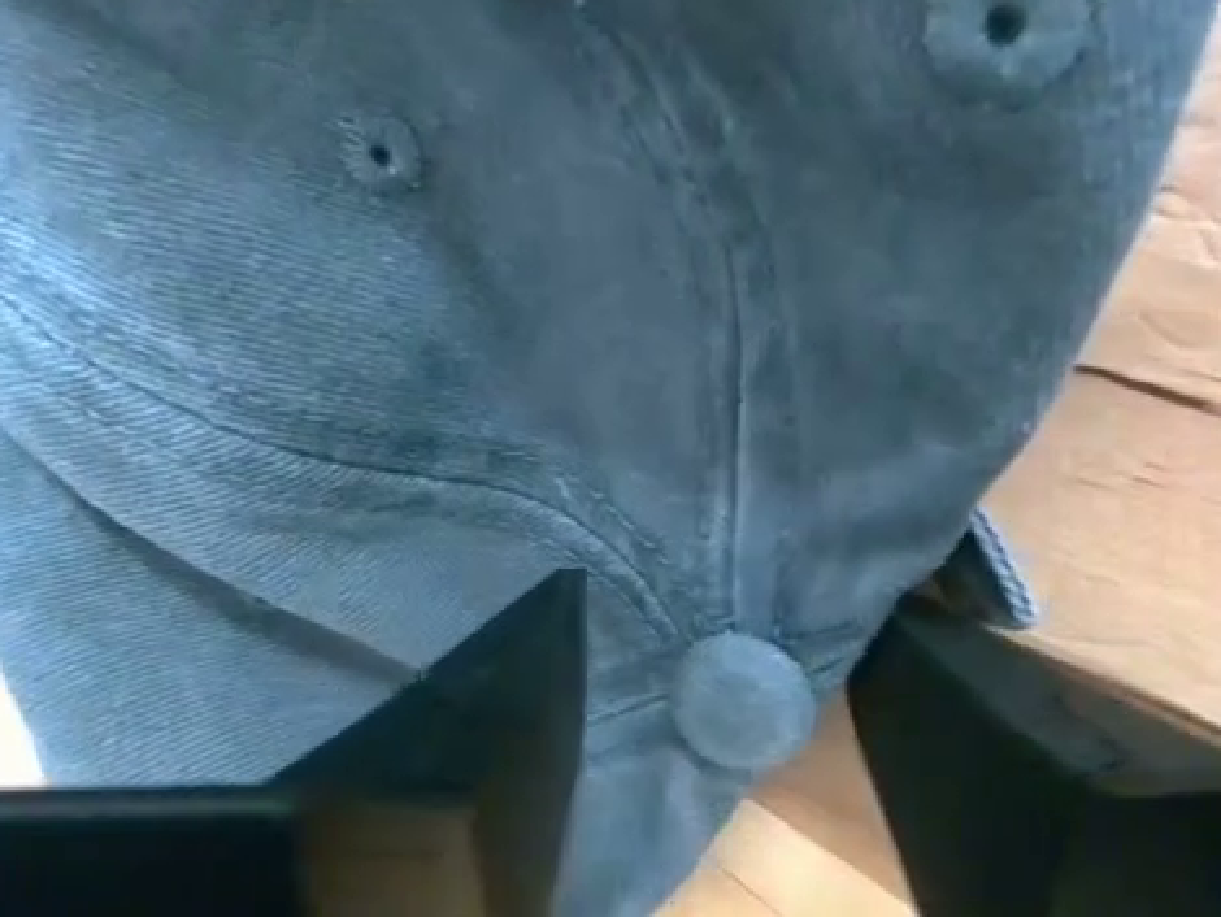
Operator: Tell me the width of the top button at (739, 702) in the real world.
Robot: 1.7 cm
